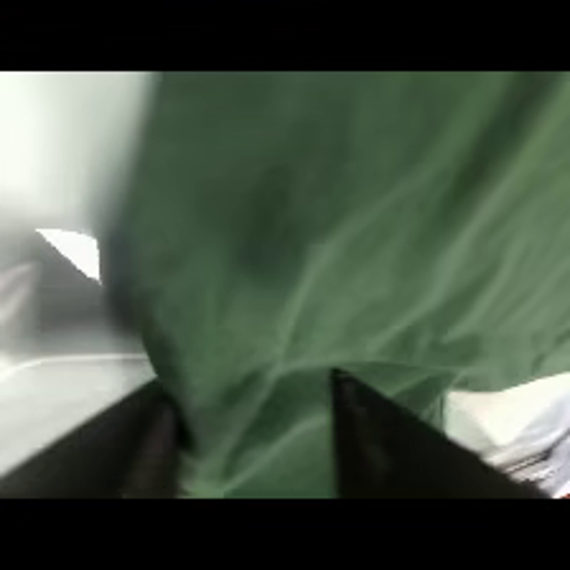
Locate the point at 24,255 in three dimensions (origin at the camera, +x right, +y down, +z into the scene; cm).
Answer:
(-5.0, -0.8, 12.6)

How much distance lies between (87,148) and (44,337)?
0.05m

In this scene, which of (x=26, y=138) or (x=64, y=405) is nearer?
(x=26, y=138)

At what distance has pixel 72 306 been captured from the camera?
144 millimetres

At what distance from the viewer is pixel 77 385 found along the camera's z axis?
0.542ft

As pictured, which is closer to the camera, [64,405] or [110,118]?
[110,118]

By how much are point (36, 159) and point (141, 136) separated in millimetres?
21

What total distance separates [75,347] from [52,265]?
0.097ft

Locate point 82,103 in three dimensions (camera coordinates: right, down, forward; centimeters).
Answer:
(-3.3, -3.5, 11.0)

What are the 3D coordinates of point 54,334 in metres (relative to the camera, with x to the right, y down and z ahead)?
(-0.051, 0.010, 0.147)

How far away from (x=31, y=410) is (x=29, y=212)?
0.214ft

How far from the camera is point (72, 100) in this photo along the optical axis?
0.11 m

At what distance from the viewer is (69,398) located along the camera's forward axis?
167 mm

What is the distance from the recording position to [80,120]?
4.41 inches

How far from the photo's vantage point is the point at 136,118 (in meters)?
0.12

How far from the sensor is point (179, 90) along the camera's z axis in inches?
4.71

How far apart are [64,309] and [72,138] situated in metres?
0.05

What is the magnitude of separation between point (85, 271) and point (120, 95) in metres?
0.04

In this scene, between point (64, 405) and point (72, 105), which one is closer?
point (72, 105)

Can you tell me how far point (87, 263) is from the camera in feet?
0.45

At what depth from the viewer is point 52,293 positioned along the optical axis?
0.14m
